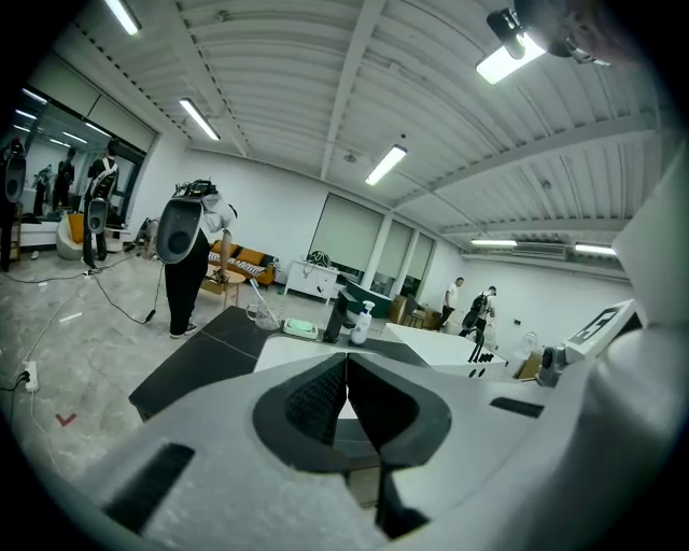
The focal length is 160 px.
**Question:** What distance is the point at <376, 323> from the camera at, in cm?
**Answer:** 332 cm

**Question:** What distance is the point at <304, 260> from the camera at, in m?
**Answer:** 3.54 m

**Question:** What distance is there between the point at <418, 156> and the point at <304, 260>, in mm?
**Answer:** 2926 mm

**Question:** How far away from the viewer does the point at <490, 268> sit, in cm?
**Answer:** 386 cm

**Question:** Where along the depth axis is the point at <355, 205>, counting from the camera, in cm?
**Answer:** 398 cm

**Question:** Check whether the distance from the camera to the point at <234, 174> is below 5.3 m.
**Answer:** yep

